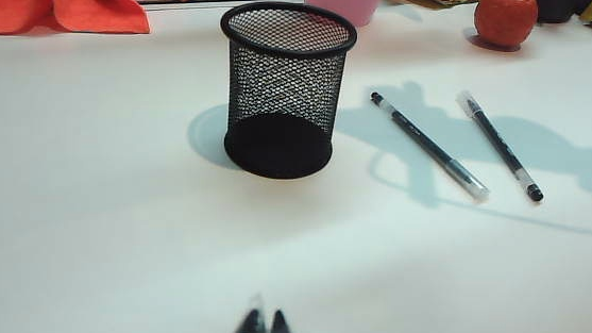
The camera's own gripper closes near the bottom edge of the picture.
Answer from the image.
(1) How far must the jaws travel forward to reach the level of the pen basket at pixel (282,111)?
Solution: 22.2 centimetres.
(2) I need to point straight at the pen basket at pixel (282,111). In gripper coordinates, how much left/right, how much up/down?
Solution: Left: 1.2 centimetres, down: 6.1 centimetres.
